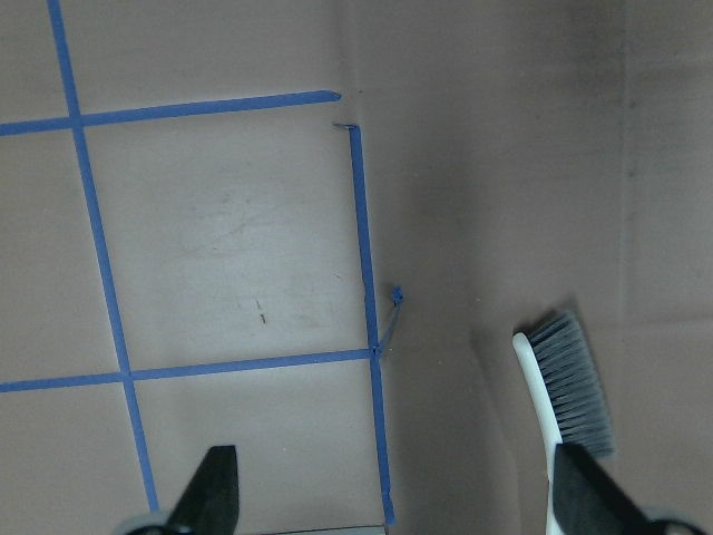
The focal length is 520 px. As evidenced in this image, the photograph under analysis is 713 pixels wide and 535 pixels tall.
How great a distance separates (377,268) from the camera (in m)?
0.482

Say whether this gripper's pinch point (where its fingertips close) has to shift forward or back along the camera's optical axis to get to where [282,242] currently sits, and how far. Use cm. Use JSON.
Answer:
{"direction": "forward", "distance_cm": 31.6}

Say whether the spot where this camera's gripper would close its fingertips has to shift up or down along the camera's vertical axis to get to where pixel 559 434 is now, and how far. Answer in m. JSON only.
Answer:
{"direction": "down", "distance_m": 0.097}

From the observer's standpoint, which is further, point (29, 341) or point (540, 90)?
point (29, 341)

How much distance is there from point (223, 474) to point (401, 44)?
0.402 meters

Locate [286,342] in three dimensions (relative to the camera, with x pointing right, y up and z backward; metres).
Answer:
(-0.070, -0.070, -0.497)

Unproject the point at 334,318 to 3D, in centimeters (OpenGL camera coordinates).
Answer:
(-2.3, -4.6, -49.2)

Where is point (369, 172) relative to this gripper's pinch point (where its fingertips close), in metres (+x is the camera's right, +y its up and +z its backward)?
(-0.004, 0.145, -0.304)

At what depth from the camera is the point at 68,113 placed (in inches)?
17.76

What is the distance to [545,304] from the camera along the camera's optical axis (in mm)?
492

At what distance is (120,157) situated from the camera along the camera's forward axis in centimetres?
45.9

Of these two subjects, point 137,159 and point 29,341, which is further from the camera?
point 29,341

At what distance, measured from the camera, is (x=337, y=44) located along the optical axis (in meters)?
0.441

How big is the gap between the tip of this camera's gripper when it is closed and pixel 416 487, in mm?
409

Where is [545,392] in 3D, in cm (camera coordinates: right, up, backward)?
(17.3, -11.5, -48.2)

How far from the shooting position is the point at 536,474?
53.0 cm

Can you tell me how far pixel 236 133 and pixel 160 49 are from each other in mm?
93

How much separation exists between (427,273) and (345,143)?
0.141 meters

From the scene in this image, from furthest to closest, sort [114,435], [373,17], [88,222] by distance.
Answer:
[114,435]
[88,222]
[373,17]

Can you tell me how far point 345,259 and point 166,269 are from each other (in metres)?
0.167

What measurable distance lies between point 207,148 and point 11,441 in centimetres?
35.7

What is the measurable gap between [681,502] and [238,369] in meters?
0.477

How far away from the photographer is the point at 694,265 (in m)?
0.485

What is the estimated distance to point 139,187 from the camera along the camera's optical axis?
0.465 m

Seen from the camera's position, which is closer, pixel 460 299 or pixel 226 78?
pixel 226 78

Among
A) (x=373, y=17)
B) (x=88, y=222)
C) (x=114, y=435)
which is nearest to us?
(x=373, y=17)

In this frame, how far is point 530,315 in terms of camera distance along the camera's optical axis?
1.622ft
